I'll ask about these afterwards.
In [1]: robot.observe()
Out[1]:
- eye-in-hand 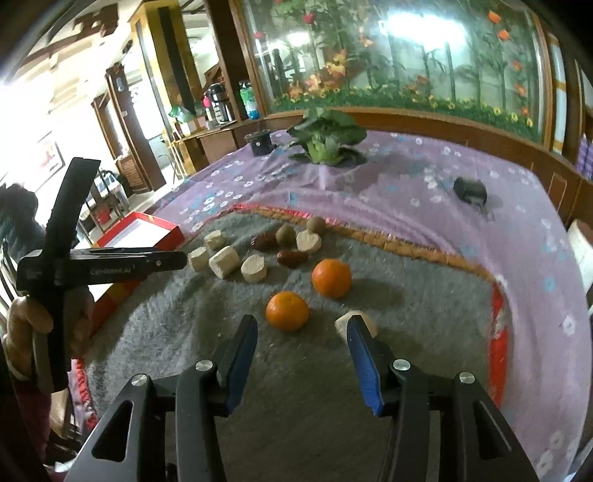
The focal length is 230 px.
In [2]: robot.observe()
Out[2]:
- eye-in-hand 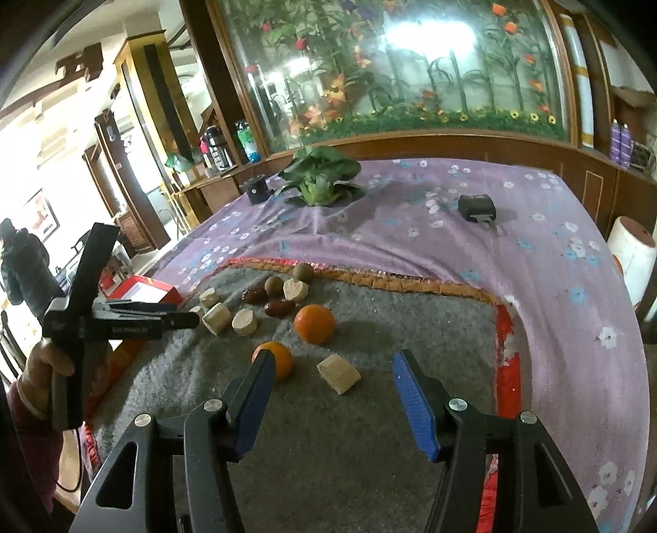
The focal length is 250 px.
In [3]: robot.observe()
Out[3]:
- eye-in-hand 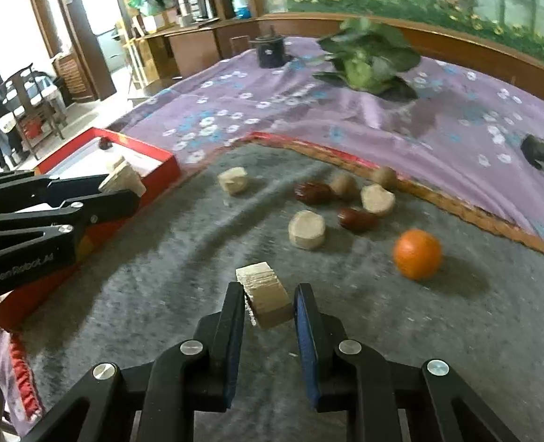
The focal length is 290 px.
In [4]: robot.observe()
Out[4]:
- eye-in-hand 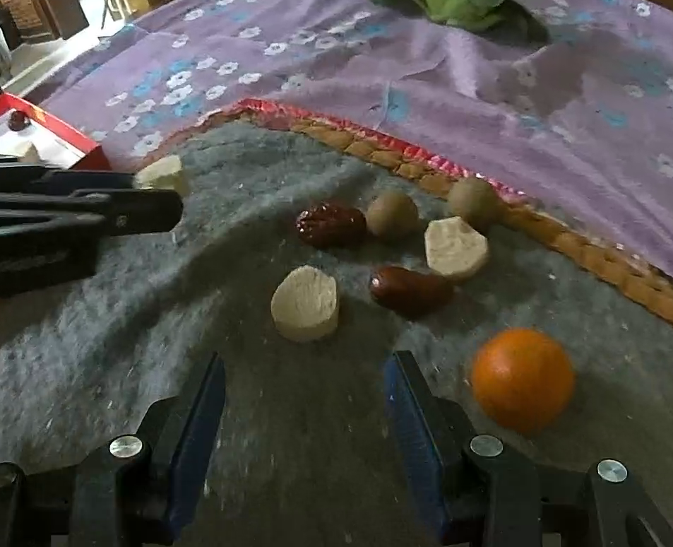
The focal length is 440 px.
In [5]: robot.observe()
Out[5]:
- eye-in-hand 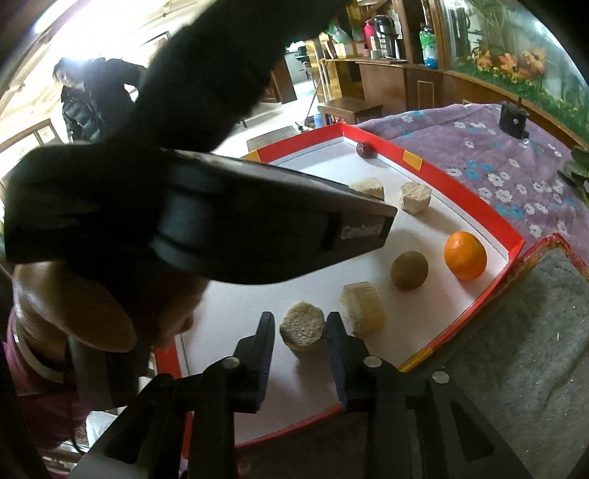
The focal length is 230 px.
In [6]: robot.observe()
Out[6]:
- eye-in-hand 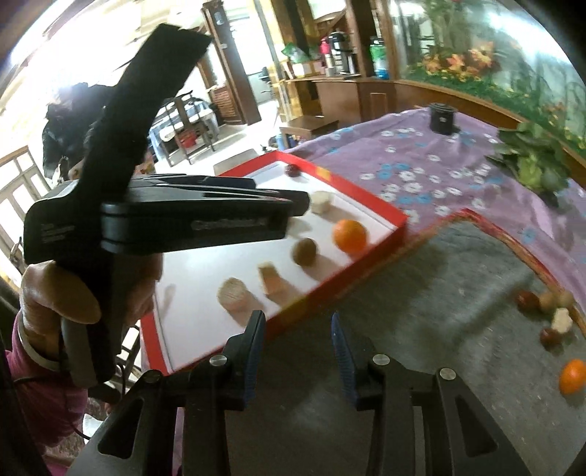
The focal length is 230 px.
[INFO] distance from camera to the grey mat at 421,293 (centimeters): 16.8
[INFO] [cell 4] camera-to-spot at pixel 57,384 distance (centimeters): 16.0
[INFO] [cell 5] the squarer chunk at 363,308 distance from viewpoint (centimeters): 10.8
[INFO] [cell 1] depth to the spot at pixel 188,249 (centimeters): 30.0
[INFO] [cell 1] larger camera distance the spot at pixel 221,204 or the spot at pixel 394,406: spot at pixel 221,204
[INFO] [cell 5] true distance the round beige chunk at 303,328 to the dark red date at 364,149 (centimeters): 21.0
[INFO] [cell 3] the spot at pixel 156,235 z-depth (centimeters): 24.5
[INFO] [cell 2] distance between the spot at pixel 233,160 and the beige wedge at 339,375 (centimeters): 191.9
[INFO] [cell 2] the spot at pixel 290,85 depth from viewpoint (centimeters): 108.2
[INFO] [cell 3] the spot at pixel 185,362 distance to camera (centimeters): 6.8
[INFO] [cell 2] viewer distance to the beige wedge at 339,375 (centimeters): 16.7
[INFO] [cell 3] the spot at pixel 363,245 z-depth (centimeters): 21.2
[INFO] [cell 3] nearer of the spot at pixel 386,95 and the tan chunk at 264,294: tan chunk at 264,294
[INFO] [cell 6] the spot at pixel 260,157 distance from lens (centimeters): 34.3
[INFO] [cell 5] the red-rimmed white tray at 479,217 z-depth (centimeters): 14.2
